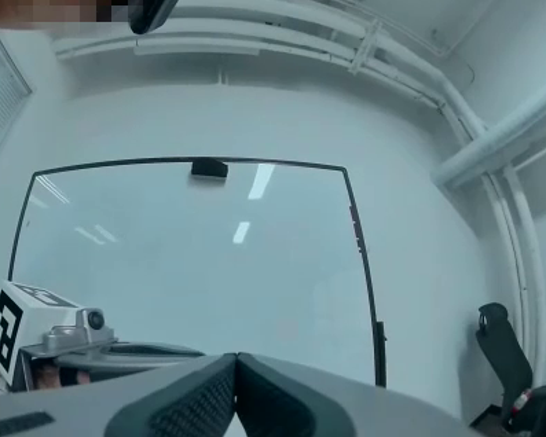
Q: So which is further, the spot at [303, 85] or the whiteboard at [190, 272]?
(a) the spot at [303, 85]
(b) the whiteboard at [190, 272]
A: (a)
Q: Length of the straight line joining the whiteboard at [190, 272] and the spot at [366, 303]?
(a) 56.4 centimetres
(b) 31.4 centimetres
(c) 101.2 centimetres
A: (a)
Q: Nearer to camera: the spot at [234, 345], or the spot at [175, 128]?
(a) the spot at [234, 345]
(b) the spot at [175, 128]
A: (a)
